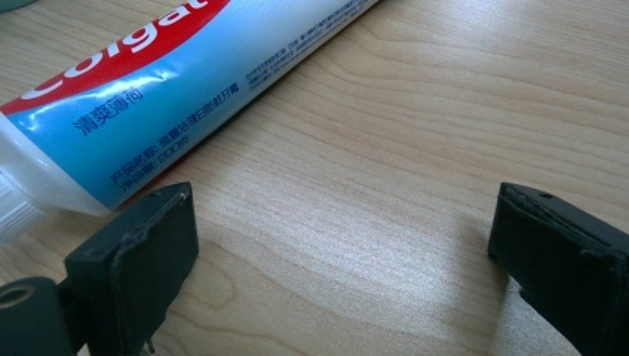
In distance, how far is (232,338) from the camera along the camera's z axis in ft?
0.293

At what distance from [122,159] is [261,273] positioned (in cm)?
5.0

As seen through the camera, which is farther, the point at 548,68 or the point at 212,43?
the point at 548,68

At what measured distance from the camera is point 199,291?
9.5 centimetres

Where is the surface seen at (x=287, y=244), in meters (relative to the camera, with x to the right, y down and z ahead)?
(-0.008, 0.021, 0.101)

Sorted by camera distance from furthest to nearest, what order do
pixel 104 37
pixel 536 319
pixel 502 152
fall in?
1. pixel 104 37
2. pixel 502 152
3. pixel 536 319

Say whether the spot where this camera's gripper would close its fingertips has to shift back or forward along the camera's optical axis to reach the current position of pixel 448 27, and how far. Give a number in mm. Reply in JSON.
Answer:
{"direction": "forward", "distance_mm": 33}

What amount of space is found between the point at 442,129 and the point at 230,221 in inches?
3.27

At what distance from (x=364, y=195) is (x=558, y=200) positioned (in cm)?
5.3

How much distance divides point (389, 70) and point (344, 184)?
56 millimetres

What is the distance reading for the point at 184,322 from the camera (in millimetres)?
91

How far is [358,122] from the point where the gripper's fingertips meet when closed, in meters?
0.030

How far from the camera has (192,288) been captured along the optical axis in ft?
0.313

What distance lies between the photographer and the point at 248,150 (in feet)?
0.382

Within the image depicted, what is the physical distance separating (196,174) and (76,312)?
0.214 ft

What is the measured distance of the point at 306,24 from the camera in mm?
117

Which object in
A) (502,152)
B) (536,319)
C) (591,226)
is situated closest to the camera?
(591,226)

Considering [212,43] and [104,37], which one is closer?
[212,43]

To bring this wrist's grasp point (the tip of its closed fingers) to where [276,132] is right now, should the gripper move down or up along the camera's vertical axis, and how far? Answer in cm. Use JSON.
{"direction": "up", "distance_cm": 2.3}

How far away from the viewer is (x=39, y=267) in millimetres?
98

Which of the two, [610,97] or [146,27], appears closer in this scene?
[146,27]

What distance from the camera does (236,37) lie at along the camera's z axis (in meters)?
0.102

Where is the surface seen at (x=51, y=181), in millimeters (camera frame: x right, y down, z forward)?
(-65, 1, 79)

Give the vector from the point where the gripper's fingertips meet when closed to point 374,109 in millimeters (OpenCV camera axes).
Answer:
(15, -33, 12)

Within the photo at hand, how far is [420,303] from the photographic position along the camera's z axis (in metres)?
0.093

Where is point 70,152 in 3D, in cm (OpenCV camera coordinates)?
(-5.9, -0.6, 7.8)
